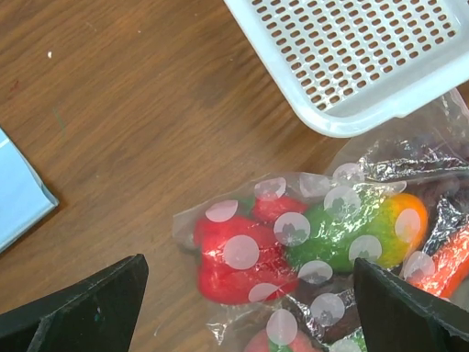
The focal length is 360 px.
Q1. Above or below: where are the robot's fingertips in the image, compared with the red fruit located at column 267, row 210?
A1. In the image, the robot's fingertips are below the red fruit located at column 267, row 210.

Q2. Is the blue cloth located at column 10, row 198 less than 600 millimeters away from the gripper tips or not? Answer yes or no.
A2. Yes

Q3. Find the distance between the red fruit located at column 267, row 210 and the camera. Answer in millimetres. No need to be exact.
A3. Approximately 264 millimeters.

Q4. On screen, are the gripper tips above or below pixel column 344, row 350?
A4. The gripper tips appear above pixel column 344, row 350 in the image.

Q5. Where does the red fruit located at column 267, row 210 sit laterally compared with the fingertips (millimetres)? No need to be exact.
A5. 8 millimeters to the right or so.

